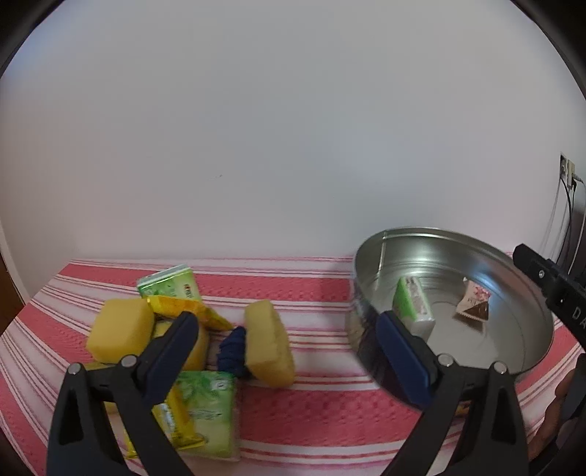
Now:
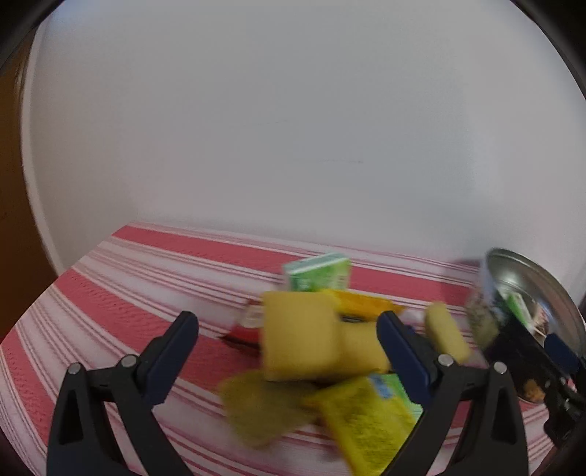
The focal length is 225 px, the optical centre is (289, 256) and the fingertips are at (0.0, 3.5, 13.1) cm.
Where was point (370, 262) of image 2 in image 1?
[244, 269]
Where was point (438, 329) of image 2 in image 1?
[246, 327]
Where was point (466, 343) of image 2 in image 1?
[283, 341]
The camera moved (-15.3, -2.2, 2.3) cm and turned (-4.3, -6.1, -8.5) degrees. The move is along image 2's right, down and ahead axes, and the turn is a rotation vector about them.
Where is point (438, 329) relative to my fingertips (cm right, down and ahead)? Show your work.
Match in image 1: (246, 327)
Lens distortion: too large to triangulate
Depth ≈ 16.6 cm
Right of the camera ≈ 13.7 cm
Down from the camera ≈ 6.7 cm
From the fingertips = (right, down, depth) - fingertips = (13.7, 6.7, 16.6) - (0.0, 3.5, 13.1) = (13.7, 3.2, 3.5) cm
Between the fingers? no
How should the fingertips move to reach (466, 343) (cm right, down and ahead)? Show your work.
Match in image 1: (283, 341)
Lens distortion: too large to triangulate
Depth ≈ 14.5 cm
Right of the camera ≈ 16.0 cm
Down from the camera ≈ 7.9 cm
From the fingertips = (right, down, depth) - fingertips = (16.0, 7.9, 14.5) - (0.0, 3.5, 13.1) = (16.0, 4.4, 1.4) cm
Between the fingers? no
